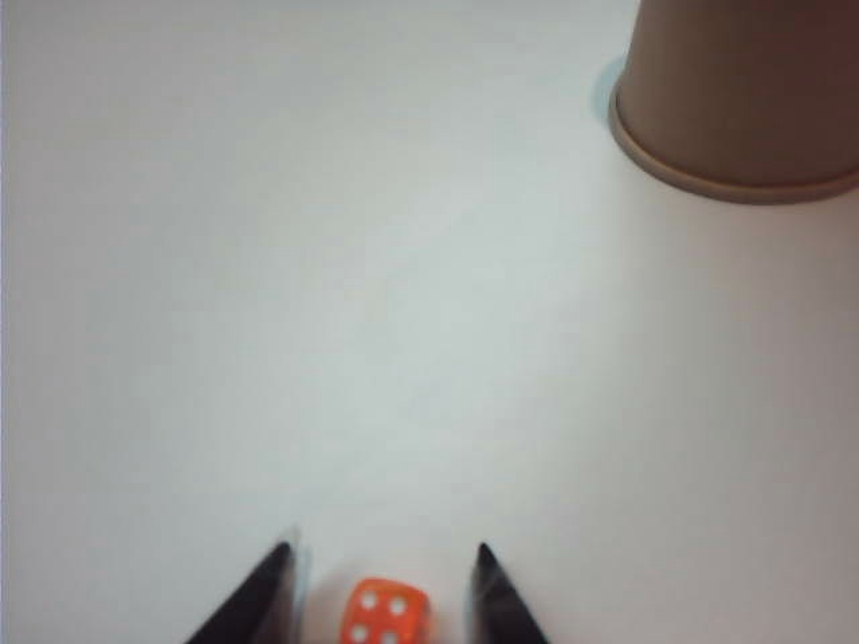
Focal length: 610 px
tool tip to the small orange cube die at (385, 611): 0.6 centimetres
